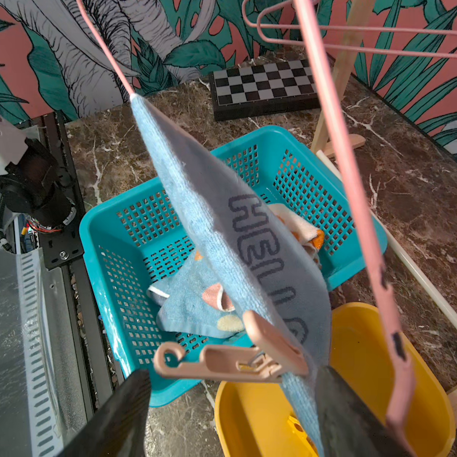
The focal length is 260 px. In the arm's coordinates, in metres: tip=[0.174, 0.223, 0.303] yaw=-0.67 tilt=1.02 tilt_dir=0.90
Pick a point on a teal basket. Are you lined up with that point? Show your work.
Teal basket: pixel (136, 243)
Where the gripper would land if lowered straight down: (230, 381)
Offset right in the image: about -0.159 m
Offset up in the image: about 0.208 m
Image right, in the arm's axes = (cos(yaw), sin(yaw)) = (cos(-0.67), sin(-0.67)) = (0.784, -0.621)
Image up, in the arm's axes = (-sin(yaw), cos(yaw)) = (0.621, 0.784)
Move = offset right * image right + offset up * image up = -0.159 * (0.784, -0.621) + 0.208 * (0.621, 0.784) = (0.005, 0.262) m
Target = tip + move = (0.174, 0.223) + (0.005, 0.262) = (0.179, 0.485) m
Distance to move = sqrt(0.005^2 + 0.262^2) = 0.262 m
Lined up (within 0.02 m)? 0.262 >= 0.02, so no
